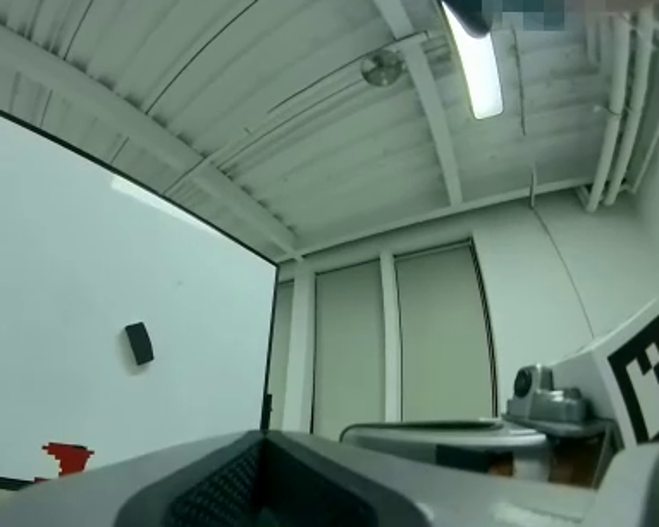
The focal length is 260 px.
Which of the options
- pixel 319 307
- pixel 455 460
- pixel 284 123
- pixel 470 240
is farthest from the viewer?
pixel 319 307

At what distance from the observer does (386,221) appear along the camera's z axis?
2288 millimetres

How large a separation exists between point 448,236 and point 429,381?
1.151m

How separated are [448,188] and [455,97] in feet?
2.051

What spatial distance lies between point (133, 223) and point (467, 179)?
2.255 metres

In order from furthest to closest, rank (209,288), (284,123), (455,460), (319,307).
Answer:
(319,307), (284,123), (209,288), (455,460)

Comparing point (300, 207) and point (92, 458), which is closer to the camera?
point (92, 458)

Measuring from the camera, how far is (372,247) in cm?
241.5

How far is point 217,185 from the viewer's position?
1.895 m

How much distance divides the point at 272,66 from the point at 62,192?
4.438 feet

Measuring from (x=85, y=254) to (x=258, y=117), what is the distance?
4.206 ft

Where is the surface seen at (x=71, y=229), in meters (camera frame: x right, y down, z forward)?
(-0.595, -0.109, 0.433)

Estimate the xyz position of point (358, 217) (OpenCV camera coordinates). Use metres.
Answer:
(0.268, -0.414, 2.421)

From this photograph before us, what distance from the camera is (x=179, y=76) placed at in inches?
50.49

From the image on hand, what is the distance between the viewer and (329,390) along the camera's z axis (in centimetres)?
204.6

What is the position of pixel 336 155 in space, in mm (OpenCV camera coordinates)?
(66, -777, 1881)

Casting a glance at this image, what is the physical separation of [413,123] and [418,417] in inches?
79.12

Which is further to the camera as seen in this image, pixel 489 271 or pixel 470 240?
pixel 470 240

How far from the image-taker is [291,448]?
78 mm

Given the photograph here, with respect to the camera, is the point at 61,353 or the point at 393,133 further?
the point at 393,133

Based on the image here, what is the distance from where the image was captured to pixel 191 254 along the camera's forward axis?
72.2cm

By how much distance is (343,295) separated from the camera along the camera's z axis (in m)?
2.420

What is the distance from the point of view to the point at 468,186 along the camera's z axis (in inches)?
80.38
